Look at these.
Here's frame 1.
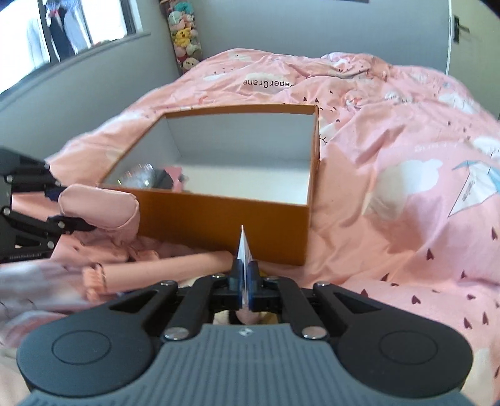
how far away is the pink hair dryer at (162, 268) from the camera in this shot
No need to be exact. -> about 24 centimetres
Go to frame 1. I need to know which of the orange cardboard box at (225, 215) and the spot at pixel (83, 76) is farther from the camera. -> the spot at pixel (83, 76)
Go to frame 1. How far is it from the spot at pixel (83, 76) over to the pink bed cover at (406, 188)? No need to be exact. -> about 187 centimetres
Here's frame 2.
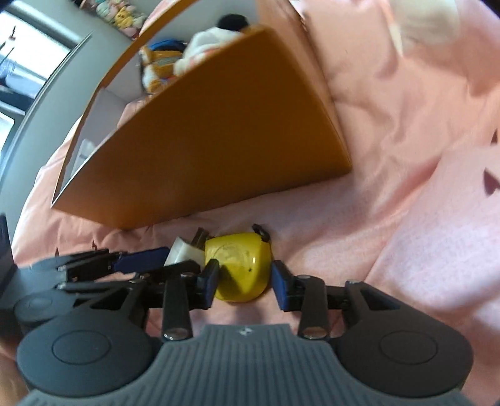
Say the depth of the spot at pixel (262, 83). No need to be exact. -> about 8 centimetres
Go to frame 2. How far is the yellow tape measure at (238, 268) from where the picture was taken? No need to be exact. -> about 14 centimetres
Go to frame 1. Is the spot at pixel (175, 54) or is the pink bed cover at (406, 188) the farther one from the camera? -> the spot at pixel (175, 54)
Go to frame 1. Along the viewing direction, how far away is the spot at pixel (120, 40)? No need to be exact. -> about 131 centimetres
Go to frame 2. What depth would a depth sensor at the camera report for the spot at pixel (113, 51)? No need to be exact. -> about 143 centimetres
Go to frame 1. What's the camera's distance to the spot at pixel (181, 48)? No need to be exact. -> about 182 centimetres
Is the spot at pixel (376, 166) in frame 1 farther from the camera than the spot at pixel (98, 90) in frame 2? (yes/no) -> yes
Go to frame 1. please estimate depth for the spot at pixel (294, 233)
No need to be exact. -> about 24 centimetres
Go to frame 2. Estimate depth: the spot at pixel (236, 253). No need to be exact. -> about 14 centimetres
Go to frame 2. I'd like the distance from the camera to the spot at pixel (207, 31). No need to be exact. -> about 19 centimetres
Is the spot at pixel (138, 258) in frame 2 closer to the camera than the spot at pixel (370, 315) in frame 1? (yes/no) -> no
